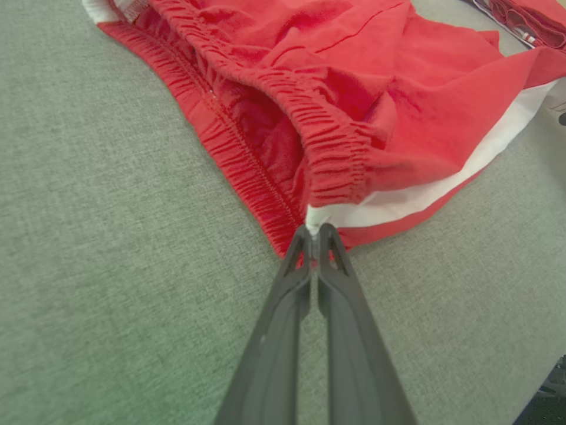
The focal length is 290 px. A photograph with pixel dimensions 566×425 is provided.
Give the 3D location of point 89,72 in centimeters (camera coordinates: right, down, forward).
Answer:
(-9.9, -7.2, 15.4)

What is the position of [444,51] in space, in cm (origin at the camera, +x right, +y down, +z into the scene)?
(12.7, -12.8, 21.4)

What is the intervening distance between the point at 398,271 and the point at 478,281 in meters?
0.051

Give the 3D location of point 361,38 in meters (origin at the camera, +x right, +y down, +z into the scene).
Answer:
(0.054, -0.121, 0.195)

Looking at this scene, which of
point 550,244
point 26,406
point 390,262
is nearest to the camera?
point 26,406

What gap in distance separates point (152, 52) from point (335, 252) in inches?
6.03

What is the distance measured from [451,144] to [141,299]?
0.608ft

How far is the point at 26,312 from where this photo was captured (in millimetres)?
98

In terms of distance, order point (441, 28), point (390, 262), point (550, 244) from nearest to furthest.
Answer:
point (390, 262) < point (550, 244) < point (441, 28)

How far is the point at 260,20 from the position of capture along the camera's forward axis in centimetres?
18.5

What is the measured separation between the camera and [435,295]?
0.438 feet

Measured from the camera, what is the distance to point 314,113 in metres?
0.100

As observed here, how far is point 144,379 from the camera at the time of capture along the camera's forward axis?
9.6 cm

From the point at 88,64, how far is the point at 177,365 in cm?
15.6

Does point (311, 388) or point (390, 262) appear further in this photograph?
point (390, 262)

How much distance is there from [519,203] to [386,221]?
0.116 m

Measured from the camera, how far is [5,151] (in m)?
0.124

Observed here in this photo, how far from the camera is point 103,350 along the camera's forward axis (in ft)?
0.321

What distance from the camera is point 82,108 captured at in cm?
14.1

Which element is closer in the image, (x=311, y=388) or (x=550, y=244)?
(x=311, y=388)

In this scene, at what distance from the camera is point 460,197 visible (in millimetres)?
165

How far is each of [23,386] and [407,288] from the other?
0.149 meters

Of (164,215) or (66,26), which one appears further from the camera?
(66,26)
